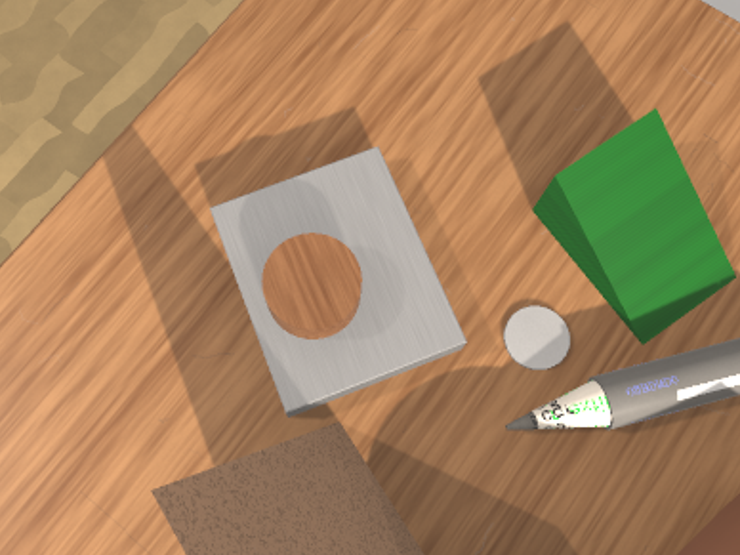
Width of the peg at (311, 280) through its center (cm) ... 3.2 cm
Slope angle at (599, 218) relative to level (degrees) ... 27°
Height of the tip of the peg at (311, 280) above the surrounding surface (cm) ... 1.6 cm
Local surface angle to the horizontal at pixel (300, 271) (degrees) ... 0°
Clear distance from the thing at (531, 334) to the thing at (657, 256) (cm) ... 1.8 cm
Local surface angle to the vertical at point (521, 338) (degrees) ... 90°
